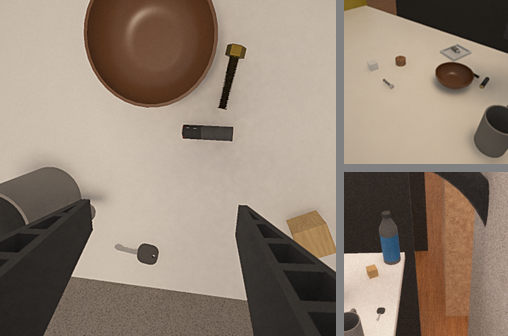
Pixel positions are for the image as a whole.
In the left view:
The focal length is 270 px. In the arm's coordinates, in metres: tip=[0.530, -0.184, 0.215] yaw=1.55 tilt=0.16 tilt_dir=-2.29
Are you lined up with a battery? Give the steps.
Battery: pixel (207, 132)
Going straight down, the gripper lands at: (199, 149)
Error right in the image: about 0.008 m
Error up in the image: about 0.020 m
Image right, in the arm's axes = (cos(yaw), sin(yaw)) = (cos(1.55), sin(1.55)) = (0.021, 1.000)
Image up, in the arm's axes = (-sin(yaw), cos(yaw)) = (-1.000, 0.021)
Move = error right * image right + error up * image up = 0.008 * (0.021, 1.000) + 0.020 * (-1.000, 0.021) = (-0.020, 0.008) m
Goal = tip + move = (0.530, -0.184) + (-0.020, 0.008) = (0.510, -0.176) m
Length of the move = sqrt((-0.020)^2 + 0.008^2) = 0.022 m
Lined up (within 0.02 m)? 0.022 >= 0.02, so no
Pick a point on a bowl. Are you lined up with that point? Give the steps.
Bowl: pixel (150, 47)
Going straight down, the gripper lands at: (199, 149)
Error right in the image: about -0.053 m
Error up in the image: about 0.097 m
Image right, in the arm's axes = (cos(yaw), sin(yaw)) = (cos(1.55), sin(1.55)) = (0.021, 1.000)
Image up, in the arm's axes = (-sin(yaw), cos(yaw)) = (-1.000, 0.021)
Move = error right * image right + error up * image up = -0.053 * (0.021, 1.000) + 0.097 * (-1.000, 0.021) = (-0.098, -0.051) m
Goal = tip + move = (0.530, -0.184) + (-0.098, -0.051) = (0.432, -0.235) m
Length of the move = sqrt((-0.098)^2 + (-0.051)^2) = 0.110 m
Lined up (within 0.02 m)? 0.110 >= 0.02, so no
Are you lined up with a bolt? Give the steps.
Bolt: pixel (231, 70)
Going straight down, the gripper lands at: (199, 149)
Error right in the image: about 0.025 m
Error up in the image: about 0.078 m
Image right, in the arm's axes = (cos(yaw), sin(yaw)) = (cos(1.55), sin(1.55)) = (0.021, 1.000)
Image up, in the arm's axes = (-sin(yaw), cos(yaw)) = (-1.000, 0.021)
Move = error right * image right + error up * image up = 0.025 * (0.021, 1.000) + 0.078 * (-1.000, 0.021) = (-0.077, 0.027) m
Goal = tip + move = (0.530, -0.184) + (-0.077, 0.027) = (0.453, -0.157) m
Length of the move = sqrt((-0.077)^2 + 0.027^2) = 0.082 m
Lined up (within 0.02 m)? 0.082 >= 0.02, so no
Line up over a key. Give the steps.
Key: pixel (142, 253)
Going straight down, the gripper lands at: (199, 149)
Error right in the image: about -0.061 m
Error up in the image: about -0.127 m
Image right, in the arm's axes = (cos(yaw), sin(yaw)) = (cos(1.55), sin(1.55)) = (0.021, 1.000)
Image up, in the arm's axes = (-sin(yaw), cos(yaw)) = (-1.000, 0.021)
Move = error right * image right + error up * image up = -0.061 * (0.021, 1.000) + (-0.127) * (-1.000, 0.021) = (0.126, -0.064) m
Goal = tip + move = (0.530, -0.184) + (0.126, -0.064) = (0.656, -0.248) m
Length of the move = sqrt(0.126^2 + (-0.064)^2) = 0.141 m
Already lined up (within 0.02 m)? 0.141 >= 0.02, so no
